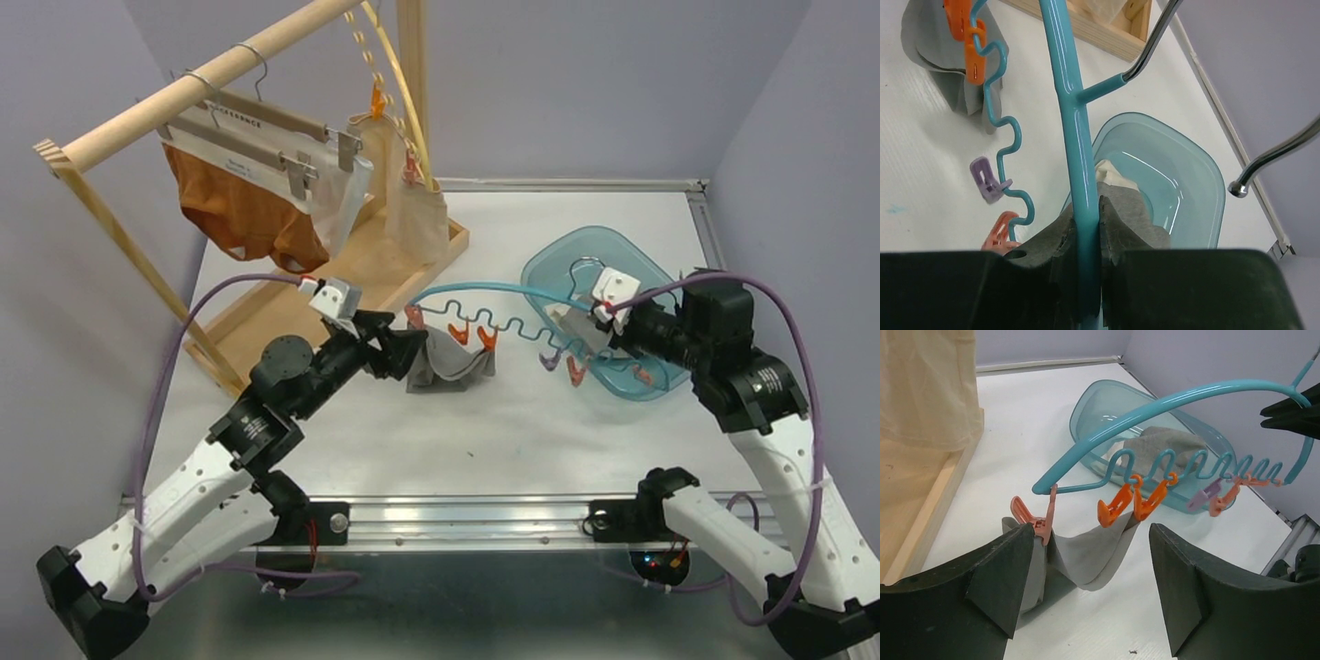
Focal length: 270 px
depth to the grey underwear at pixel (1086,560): 29 centimeters
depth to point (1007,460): 50 centimeters
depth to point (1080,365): 80 centimeters
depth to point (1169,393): 85 centimeters
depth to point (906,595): 5 centimeters
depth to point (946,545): 37 centimeters
